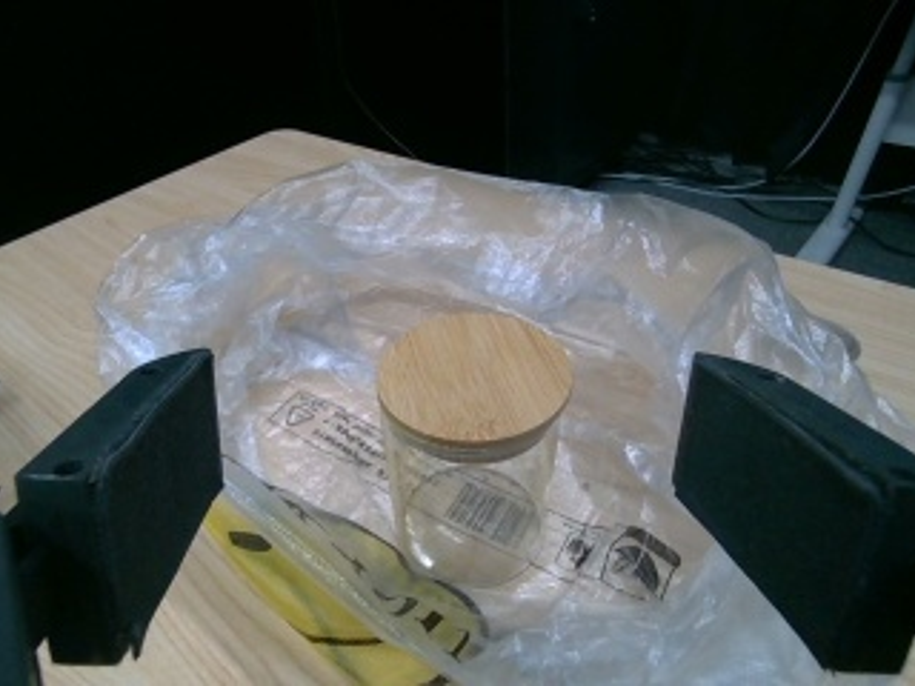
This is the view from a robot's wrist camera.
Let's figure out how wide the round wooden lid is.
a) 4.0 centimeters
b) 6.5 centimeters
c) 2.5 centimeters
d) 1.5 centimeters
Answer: b
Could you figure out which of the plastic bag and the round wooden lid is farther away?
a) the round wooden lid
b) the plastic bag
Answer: b
